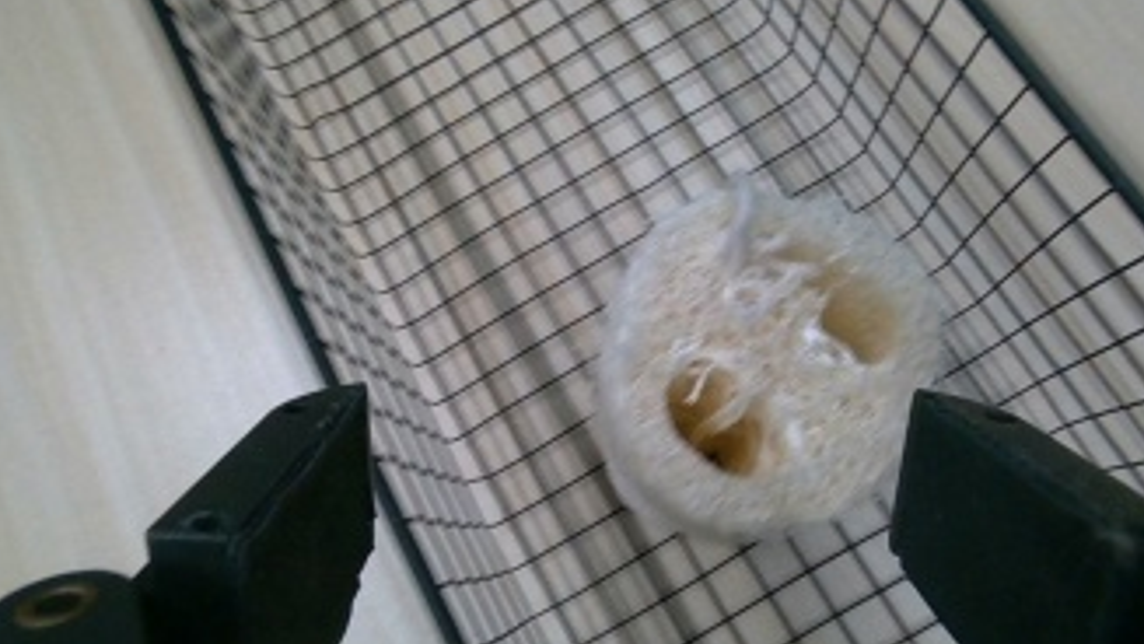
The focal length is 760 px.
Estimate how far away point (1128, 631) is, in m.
0.06
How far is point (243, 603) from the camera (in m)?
0.07
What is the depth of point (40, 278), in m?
0.25
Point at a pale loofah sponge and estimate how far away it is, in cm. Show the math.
Position in the image: (774, 320)
Opposite edges: (732, 537), (799, 201)
Size in pixels = √((799 - 732)² + (537 - 201)²) = 343 px
Actual size ≈ 6.0 cm
Distance from the camera = focal length × actual size / size in pixels = 760 × 6.0 / 343 = 13.3 cm
